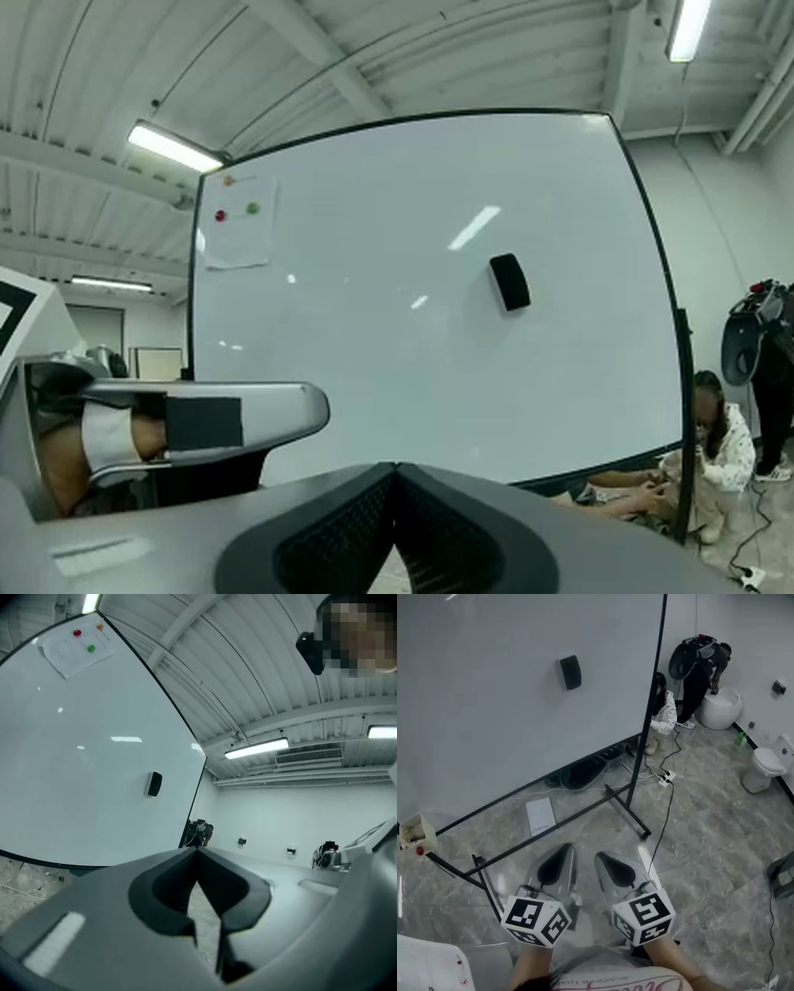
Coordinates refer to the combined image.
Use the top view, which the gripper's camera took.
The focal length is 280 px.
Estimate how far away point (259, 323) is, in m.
0.538
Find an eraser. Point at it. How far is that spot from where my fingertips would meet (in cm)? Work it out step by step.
Where the fingertips would meet: pixel (386, 469), depth ≈ 10.7 cm
Eraser: pixel (511, 284), depth ≈ 48.9 cm
Ahead = object depth − fingertip depth = 48.9 − 10.7 = 38.2 cm
Right of the fingertips ≈ 20.3 cm
Down from the fingertips ≈ -15.1 cm
Total distance = √(ahead² + right² + down²) = √(38.2² + 20.3² + (-15.1)²) = 45.8 cm
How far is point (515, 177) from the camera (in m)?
0.519
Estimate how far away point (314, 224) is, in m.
0.544
